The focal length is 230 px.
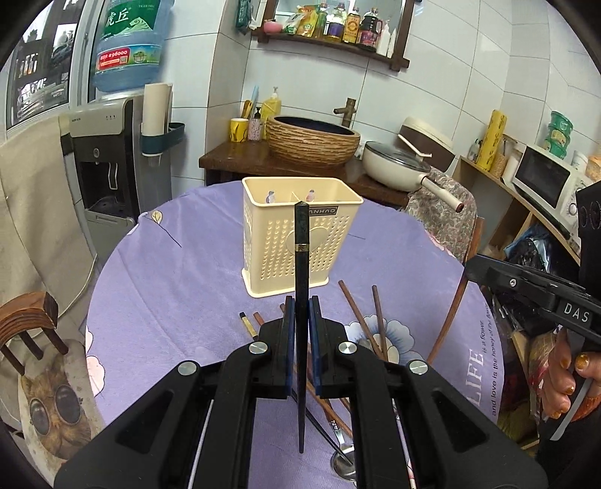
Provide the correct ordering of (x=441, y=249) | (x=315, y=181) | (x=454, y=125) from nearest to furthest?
(x=315, y=181) < (x=441, y=249) < (x=454, y=125)

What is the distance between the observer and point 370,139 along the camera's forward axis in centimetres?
110.2

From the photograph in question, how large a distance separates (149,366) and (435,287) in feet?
1.602

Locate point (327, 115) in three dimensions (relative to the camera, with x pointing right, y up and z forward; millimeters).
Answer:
(137, 644, 1042)

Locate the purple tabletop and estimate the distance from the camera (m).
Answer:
(168, 286), 0.298 m

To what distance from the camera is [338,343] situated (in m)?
0.082

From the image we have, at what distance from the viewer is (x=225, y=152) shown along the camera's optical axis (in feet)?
2.703

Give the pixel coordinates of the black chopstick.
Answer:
(301, 255)

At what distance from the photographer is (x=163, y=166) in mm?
765

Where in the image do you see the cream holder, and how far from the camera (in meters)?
(270,241), 0.266 meters

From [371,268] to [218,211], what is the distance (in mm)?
330

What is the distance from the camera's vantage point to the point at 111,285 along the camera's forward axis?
26.6cm

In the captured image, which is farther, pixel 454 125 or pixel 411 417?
pixel 454 125

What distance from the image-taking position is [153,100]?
47.3 centimetres

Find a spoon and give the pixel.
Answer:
[340,467]

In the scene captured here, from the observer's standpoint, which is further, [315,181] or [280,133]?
[280,133]

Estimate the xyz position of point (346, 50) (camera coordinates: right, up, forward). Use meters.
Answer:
(0.221, 0.919, 0.806)

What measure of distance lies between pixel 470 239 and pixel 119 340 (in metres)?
1.230

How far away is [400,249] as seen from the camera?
0.480 metres

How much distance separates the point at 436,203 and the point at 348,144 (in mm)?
410

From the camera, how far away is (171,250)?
1.165ft
